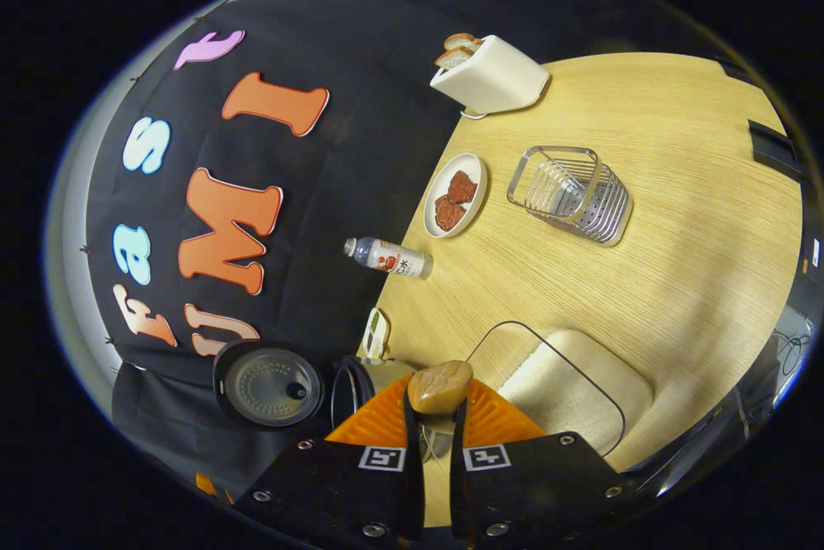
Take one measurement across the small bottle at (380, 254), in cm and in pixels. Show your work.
Actual size ~ 18.8 cm
Opposite edges: (345, 245), (430, 269)
Size in the image = sqrt((430 - 345)**2 + (269 - 245)**2) = 88 px
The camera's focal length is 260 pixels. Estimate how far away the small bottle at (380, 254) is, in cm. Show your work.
Distance = focal length * actual size / size in the image = 260 * 18.8 / 88 = 55.5 cm
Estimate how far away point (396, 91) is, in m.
0.586
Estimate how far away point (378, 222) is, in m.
0.757
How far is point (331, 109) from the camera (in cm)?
55.3
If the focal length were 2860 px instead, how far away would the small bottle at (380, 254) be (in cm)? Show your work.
Distance = focal length * actual size / size in the image = 2860 * 18.8 / 88 = 611.0 cm
